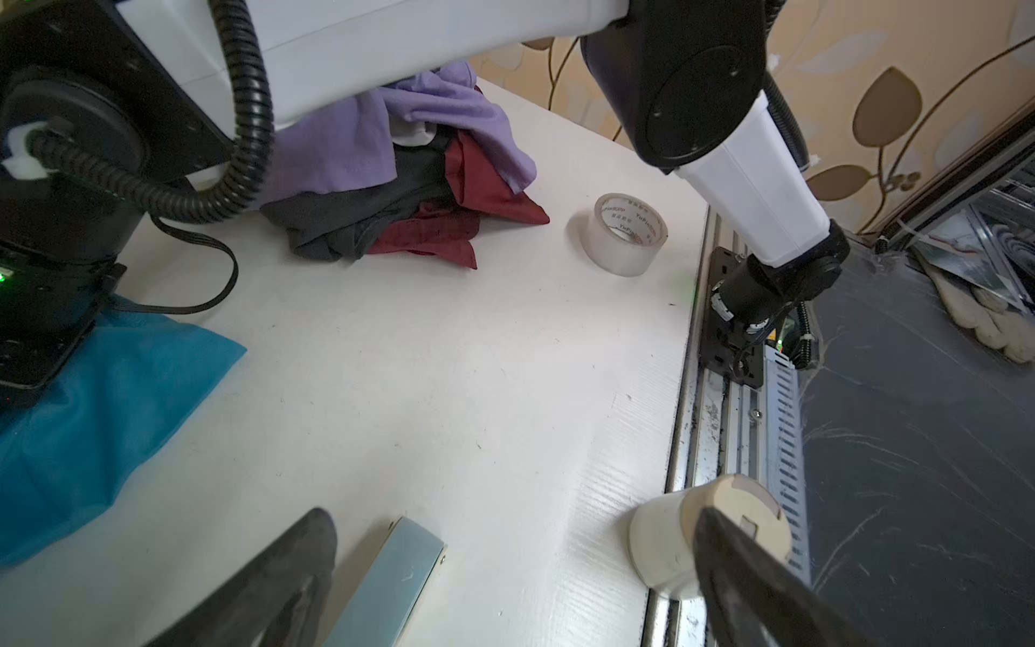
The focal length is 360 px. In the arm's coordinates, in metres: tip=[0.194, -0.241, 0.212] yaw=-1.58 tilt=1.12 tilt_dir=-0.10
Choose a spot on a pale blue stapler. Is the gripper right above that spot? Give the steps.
Pale blue stapler: pixel (392, 582)
Where the gripper would land: (460, 583)
Offset right in the image ≈ -0.042 m
Offset up in the image ≈ -0.002 m
Image right, in the arm's axes = (cos(yaw), sin(yaw)) = (cos(-1.58), sin(-1.58)) = (-0.009, -1.000)
Image up, in the arm's axes = (-sin(yaw), cos(yaw)) = (1.000, -0.009)
Move = offset right * image right + offset up * image up = -0.042 * (-0.009, -1.000) + (-0.002) * (1.000, -0.009) = (-0.002, 0.042) m
Target = tip + move = (0.194, -0.241) + (-0.002, 0.042) = (0.192, -0.199) m
Length of the move = sqrt((-0.002)^2 + 0.042^2) = 0.042 m
Lined up (within 0.02 m)? 0.042 >= 0.02, so no
